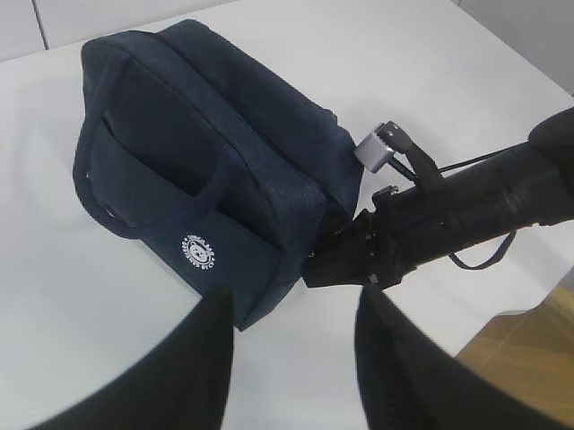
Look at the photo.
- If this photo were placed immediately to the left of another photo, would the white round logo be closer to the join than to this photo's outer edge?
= no
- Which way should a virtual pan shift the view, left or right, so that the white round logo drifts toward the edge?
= right
